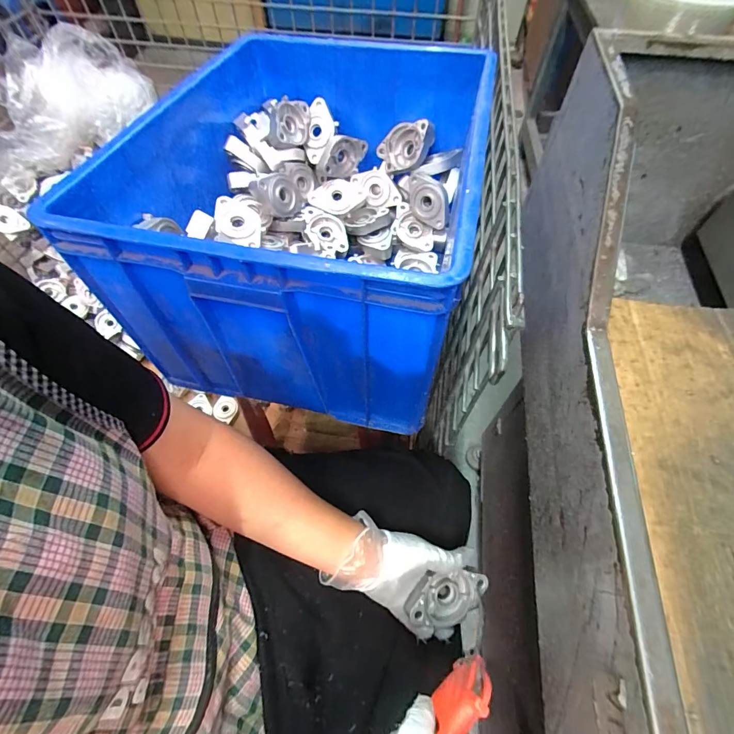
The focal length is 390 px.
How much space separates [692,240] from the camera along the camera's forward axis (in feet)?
1.928

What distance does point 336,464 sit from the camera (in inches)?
19.92

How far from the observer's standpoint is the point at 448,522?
0.461 meters

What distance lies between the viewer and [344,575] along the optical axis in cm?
41.8

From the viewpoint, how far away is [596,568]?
0.259 metres

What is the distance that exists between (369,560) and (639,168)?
61.0 cm

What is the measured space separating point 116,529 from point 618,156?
17.95 inches

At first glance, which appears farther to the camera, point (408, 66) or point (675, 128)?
point (408, 66)

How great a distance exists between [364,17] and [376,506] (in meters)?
1.095

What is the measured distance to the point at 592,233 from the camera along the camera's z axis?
0.342 metres

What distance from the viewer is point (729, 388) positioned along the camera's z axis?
0.324 metres

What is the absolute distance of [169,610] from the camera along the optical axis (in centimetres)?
33.0

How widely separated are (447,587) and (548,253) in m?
0.414

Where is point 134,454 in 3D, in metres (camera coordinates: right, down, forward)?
(-0.169, 0.064, 0.284)

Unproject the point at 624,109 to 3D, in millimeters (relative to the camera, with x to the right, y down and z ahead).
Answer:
(214, -214, 324)

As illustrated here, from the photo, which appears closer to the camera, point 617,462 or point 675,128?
point 617,462

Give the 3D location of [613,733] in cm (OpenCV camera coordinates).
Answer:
(14.0, 20.9, 22.2)

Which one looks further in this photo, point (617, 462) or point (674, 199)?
point (674, 199)

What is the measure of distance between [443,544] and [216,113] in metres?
0.700

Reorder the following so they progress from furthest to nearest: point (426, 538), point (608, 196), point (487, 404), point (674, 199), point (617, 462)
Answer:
1. point (487, 404)
2. point (674, 199)
3. point (426, 538)
4. point (608, 196)
5. point (617, 462)

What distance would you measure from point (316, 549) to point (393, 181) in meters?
0.615

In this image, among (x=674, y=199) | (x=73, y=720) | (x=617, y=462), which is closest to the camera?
(x=73, y=720)

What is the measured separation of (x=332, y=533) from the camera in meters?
0.408
